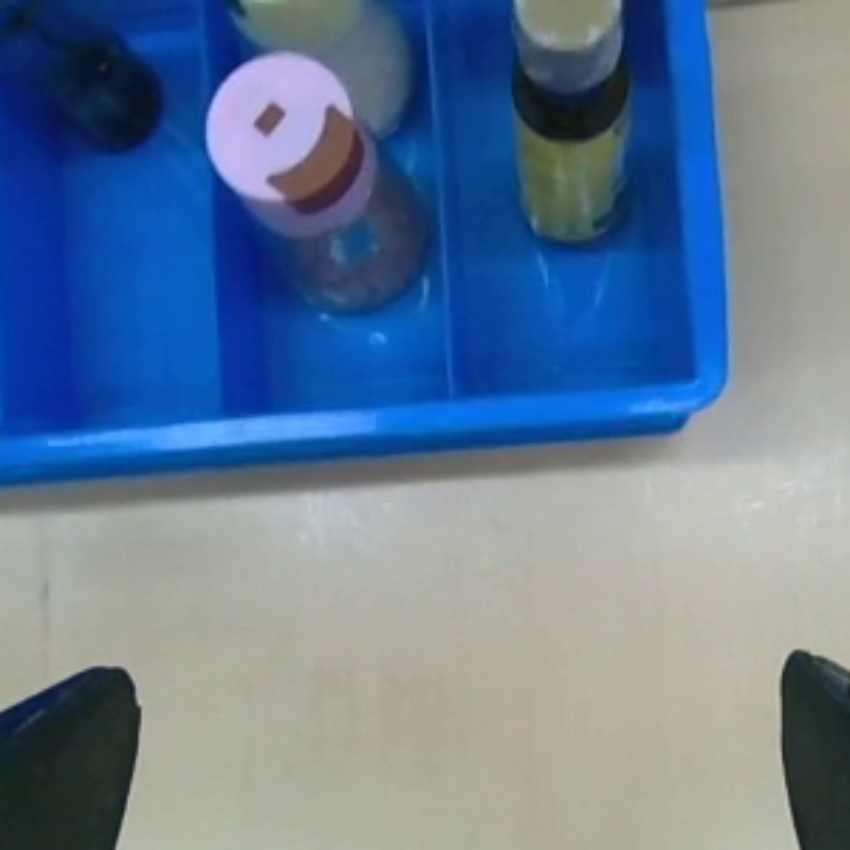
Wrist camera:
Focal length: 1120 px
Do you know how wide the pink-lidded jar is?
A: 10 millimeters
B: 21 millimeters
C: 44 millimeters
C
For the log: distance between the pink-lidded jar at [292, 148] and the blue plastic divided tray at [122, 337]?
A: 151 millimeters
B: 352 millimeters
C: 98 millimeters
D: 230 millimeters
A
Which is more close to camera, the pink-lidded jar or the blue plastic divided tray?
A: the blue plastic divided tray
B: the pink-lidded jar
B
